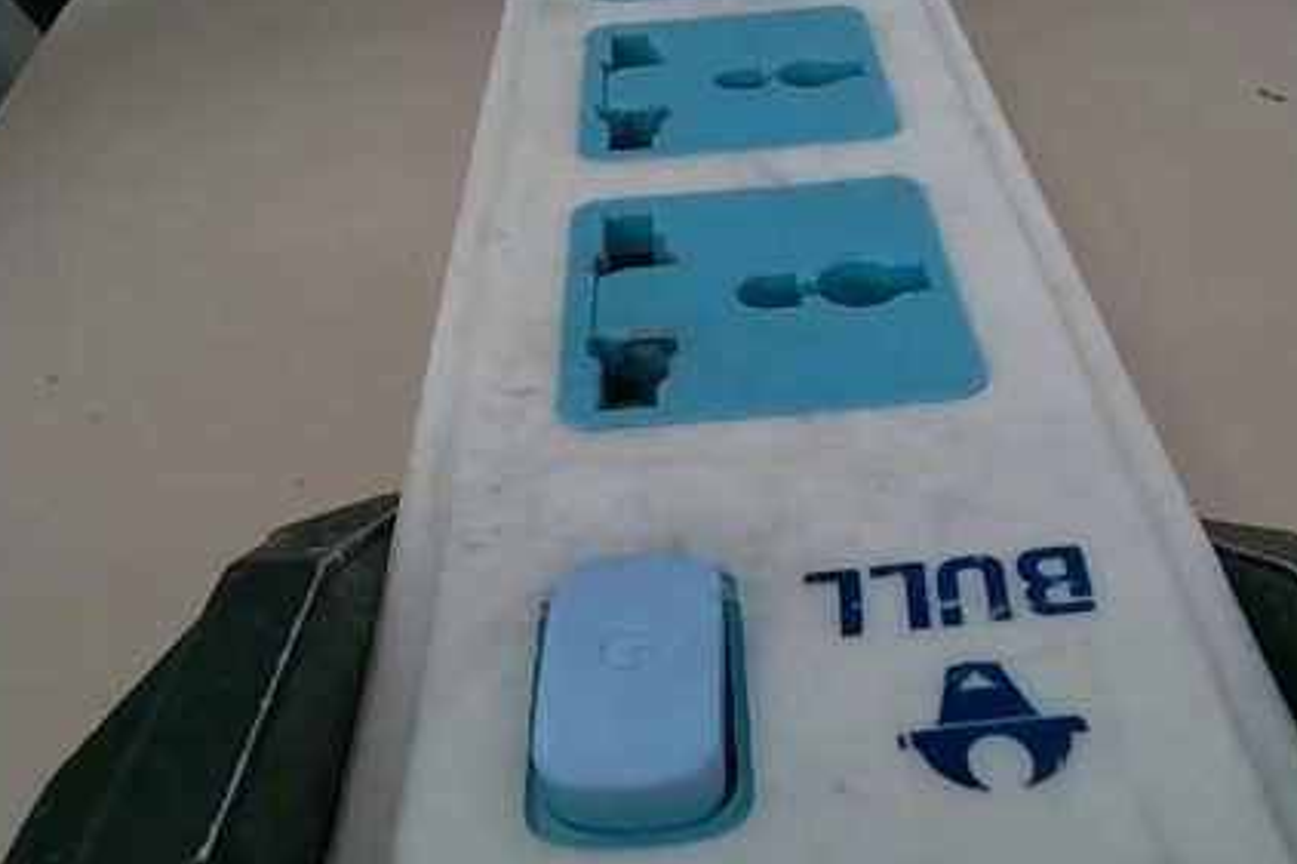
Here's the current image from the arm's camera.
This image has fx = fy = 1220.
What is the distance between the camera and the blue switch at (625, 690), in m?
0.068 meters

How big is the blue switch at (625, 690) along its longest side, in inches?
0.6 inches

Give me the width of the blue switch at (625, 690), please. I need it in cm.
1.1 centimeters

